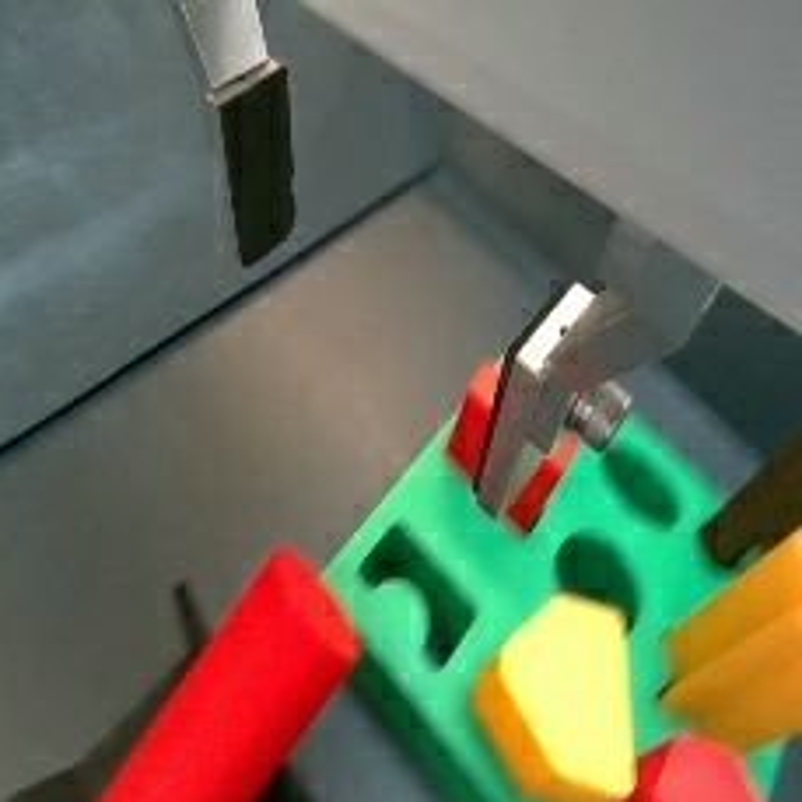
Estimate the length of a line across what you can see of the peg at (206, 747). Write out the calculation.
True size ≈ 5.0 cm
Opposite edges: (159, 714), (264, 789)
Apparent size = √((264 − 159)² + (789 − 714)²) = 129 px
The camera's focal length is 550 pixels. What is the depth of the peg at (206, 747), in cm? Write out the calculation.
Depth = focal length × true size / apparent size = 550 × 5.0 / 129 = 21.3 cm
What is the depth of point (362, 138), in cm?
51.7
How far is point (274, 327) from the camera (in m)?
0.449
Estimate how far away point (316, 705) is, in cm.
21.8
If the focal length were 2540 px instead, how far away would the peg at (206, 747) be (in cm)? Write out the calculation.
Depth = focal length × true size / apparent size = 2540 × 5.0 / 129 = 98.4 cm
